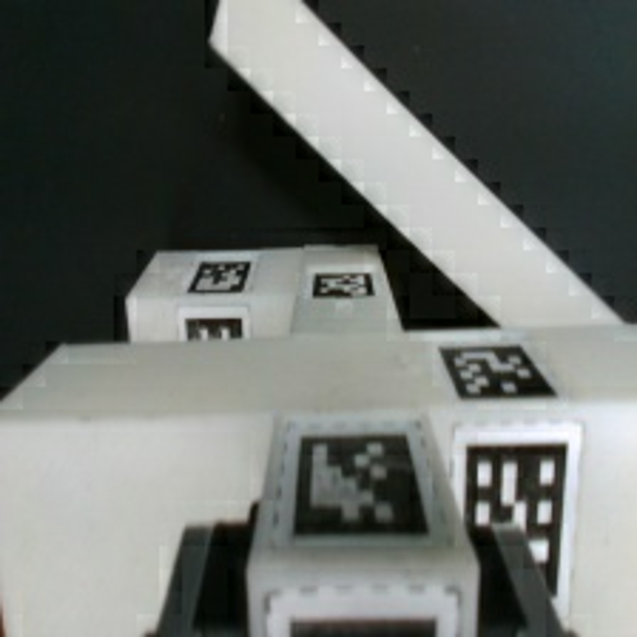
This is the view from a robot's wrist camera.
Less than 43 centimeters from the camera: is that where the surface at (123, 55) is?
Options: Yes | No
Yes
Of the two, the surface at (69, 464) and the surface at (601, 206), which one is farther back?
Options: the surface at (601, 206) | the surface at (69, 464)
the surface at (601, 206)
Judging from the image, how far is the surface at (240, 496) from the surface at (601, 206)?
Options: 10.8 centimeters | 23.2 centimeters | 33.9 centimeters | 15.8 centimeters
15.8 centimeters
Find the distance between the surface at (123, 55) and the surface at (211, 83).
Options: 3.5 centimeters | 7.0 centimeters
3.5 centimeters
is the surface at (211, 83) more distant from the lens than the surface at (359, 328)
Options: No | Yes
Yes
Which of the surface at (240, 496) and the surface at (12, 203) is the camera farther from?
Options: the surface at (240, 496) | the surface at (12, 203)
the surface at (12, 203)
